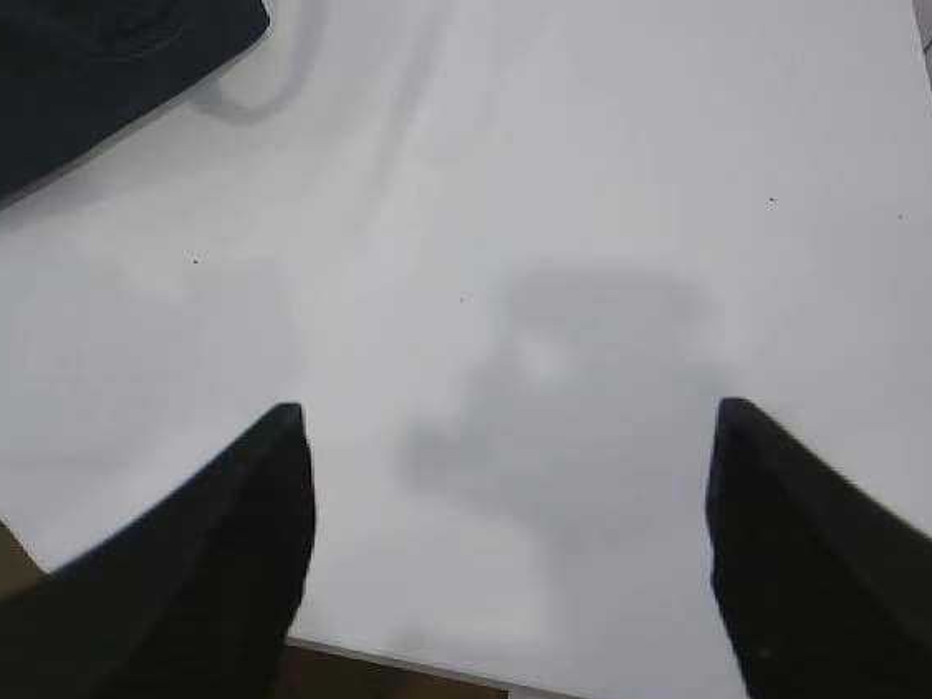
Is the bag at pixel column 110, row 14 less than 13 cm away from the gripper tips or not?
nope
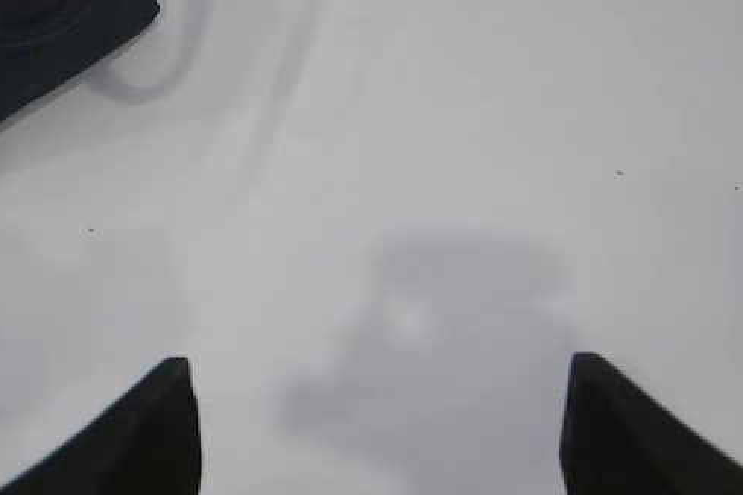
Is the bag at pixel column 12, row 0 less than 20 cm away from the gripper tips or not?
nope
